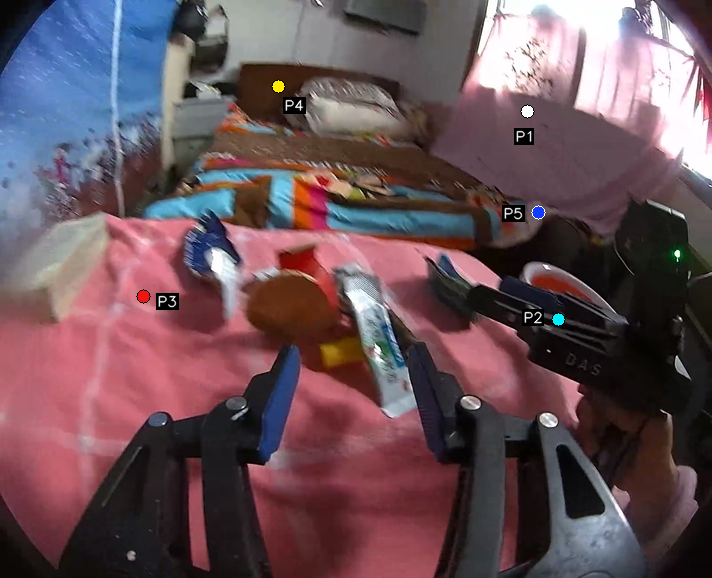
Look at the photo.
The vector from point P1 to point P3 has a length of 1647 millimetres.
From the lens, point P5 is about 732 millimetres away.
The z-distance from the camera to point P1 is 998 millimetres.
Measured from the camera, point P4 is 1706 millimetres away.
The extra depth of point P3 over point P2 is 36 millimetres.
